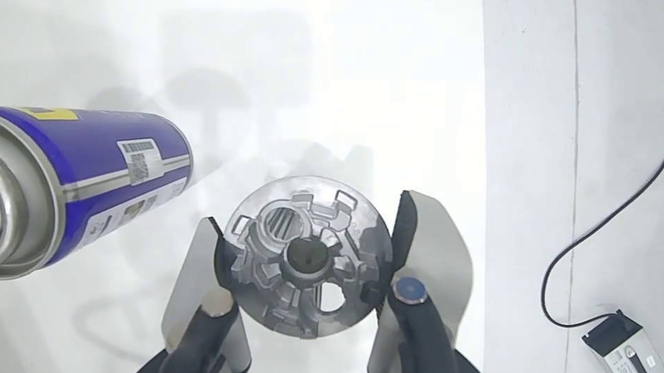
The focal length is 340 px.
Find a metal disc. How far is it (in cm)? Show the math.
Position in the image: (277, 242)
Endpoints: (226, 263), (391, 251)
Apparent size = sqrt((391 - 226)^2 + (263 - 251)^2) = 165 px
Physical size ≈ 5.2 cm
Distance = focal length * physical size / apparent size = 340 * 5.2 / 165 = 10.7 cm
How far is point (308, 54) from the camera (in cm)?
15.6
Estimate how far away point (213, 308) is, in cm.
8.8
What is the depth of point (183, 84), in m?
0.16
